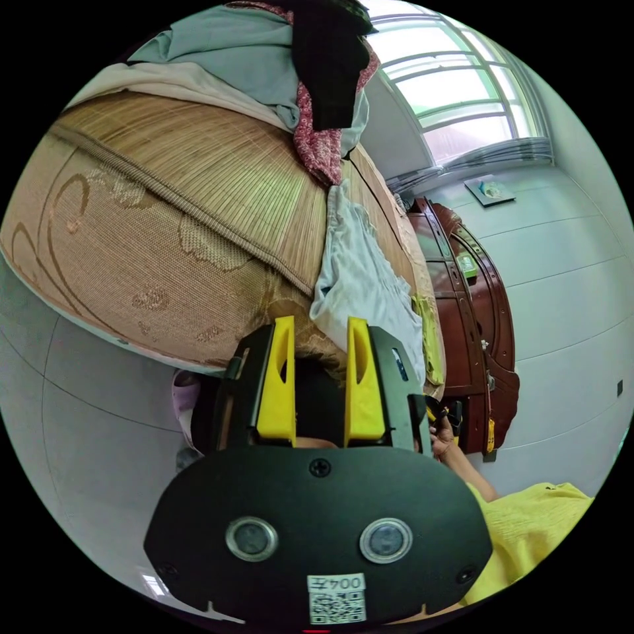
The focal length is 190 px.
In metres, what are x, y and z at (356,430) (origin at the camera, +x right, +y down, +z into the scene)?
(0.014, 0.040, 0.062)

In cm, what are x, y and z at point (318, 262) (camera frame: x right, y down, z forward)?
(0.0, -8.7, 25.9)

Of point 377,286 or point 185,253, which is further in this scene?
point 377,286

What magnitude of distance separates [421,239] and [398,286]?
4.485 ft

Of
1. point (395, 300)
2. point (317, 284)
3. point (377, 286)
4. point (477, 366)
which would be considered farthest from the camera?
point (477, 366)

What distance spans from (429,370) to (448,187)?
286.6cm

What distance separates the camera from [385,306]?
0.472 meters

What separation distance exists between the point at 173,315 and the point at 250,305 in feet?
0.258

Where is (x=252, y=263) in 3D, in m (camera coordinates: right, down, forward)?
(-0.064, -0.058, 0.169)

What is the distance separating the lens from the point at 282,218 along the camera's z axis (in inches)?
8.33

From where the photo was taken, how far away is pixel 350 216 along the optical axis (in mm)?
404

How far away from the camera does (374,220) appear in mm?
671

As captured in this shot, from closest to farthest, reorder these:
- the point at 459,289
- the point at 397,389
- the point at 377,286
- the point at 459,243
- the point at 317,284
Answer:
the point at 397,389 < the point at 317,284 < the point at 377,286 < the point at 459,289 < the point at 459,243

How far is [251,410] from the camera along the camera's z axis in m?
0.066

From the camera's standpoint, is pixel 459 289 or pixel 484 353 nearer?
pixel 484 353

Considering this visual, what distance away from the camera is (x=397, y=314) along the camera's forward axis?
1.826 ft

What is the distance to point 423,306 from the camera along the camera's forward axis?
0.914 metres

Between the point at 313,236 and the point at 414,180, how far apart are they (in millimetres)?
2867

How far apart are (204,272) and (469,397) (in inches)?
56.30

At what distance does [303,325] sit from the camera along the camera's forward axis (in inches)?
8.77

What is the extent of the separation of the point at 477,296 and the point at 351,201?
4.733 ft

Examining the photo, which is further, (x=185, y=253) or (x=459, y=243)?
(x=459, y=243)

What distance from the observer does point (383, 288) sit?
49.3 centimetres
